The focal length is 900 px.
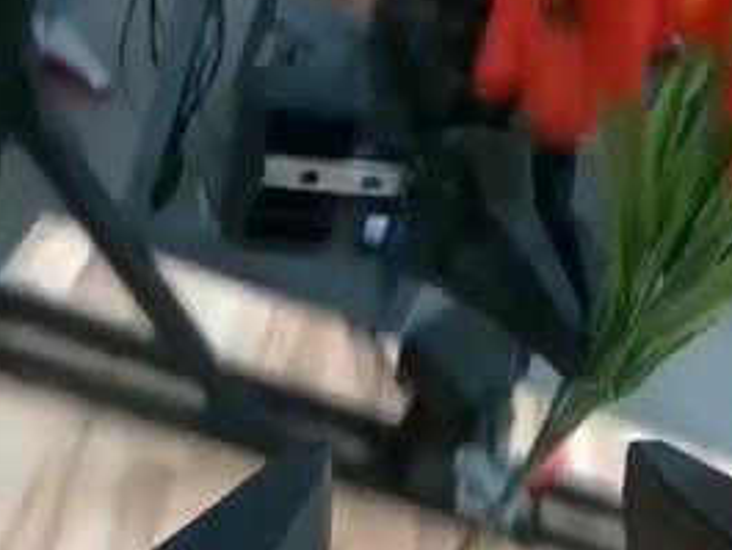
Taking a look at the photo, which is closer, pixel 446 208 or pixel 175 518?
pixel 446 208

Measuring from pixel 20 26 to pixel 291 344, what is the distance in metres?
0.36

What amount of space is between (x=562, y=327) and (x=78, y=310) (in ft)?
1.73

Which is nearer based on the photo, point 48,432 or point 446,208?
point 446,208

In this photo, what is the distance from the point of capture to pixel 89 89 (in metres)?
2.47

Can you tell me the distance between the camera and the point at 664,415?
236.6 centimetres

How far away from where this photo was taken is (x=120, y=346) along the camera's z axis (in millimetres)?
695

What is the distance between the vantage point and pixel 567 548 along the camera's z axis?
0.71 metres

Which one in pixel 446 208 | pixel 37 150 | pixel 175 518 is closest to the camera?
pixel 446 208

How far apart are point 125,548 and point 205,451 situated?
0.337 feet

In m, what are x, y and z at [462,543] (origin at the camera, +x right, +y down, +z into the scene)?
(0.076, 0.208, 0.683)

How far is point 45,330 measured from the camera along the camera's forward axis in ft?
2.25

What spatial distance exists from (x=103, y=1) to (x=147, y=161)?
1112 millimetres

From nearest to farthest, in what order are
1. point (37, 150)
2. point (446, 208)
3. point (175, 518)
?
point (446, 208) < point (37, 150) < point (175, 518)

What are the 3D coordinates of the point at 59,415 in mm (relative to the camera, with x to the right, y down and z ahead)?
(-218, 101, 647)

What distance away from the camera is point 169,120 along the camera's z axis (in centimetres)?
170.4

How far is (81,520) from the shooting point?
58.9cm

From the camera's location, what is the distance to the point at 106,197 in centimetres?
57.0

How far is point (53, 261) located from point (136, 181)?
41.37 inches

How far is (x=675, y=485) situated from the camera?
88mm

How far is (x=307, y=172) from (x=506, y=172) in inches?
2.41

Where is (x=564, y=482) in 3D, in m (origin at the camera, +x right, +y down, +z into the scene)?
(0.173, 0.179, 0.759)
